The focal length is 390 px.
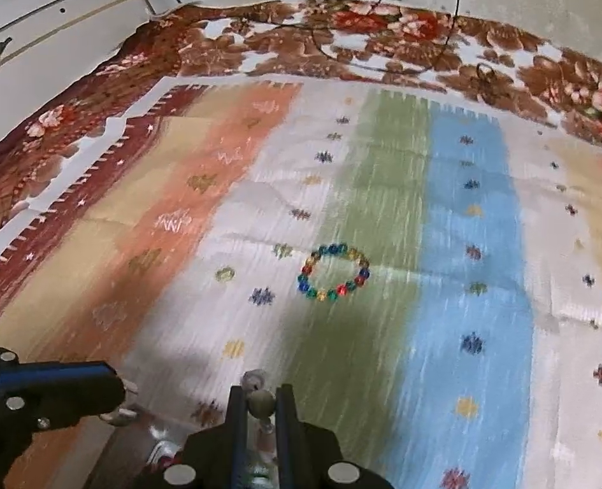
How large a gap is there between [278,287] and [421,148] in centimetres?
30.3

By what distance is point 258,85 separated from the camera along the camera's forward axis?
0.681 metres

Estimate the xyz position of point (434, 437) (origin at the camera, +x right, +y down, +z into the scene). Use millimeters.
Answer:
(102, 137, 250)

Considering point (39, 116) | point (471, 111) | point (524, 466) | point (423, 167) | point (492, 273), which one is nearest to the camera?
point (524, 466)

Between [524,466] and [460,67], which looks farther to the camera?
[460,67]

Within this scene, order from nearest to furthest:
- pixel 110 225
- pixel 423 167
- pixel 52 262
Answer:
1. pixel 52 262
2. pixel 110 225
3. pixel 423 167

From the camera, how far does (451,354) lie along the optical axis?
0.983 ft

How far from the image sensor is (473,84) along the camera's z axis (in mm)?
693

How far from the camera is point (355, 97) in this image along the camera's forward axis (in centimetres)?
62.8

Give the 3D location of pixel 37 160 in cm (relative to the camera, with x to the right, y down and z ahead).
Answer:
(-45.2, -16.6, 56.3)

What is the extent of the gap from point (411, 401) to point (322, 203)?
0.240 m

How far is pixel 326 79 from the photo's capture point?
0.683 m

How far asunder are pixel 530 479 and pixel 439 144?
0.439m

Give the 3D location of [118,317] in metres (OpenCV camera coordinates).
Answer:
(-0.169, 0.064, 0.331)

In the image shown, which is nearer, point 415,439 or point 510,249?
point 415,439

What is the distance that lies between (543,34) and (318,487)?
1.121 m

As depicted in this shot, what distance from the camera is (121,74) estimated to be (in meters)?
0.784

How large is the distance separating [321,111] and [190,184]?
0.249 metres

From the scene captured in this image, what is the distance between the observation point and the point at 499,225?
40.8cm

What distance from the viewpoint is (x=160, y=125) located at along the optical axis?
1.938 feet

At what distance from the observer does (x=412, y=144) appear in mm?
526

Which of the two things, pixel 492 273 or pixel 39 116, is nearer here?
pixel 492 273

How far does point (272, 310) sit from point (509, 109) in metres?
0.600
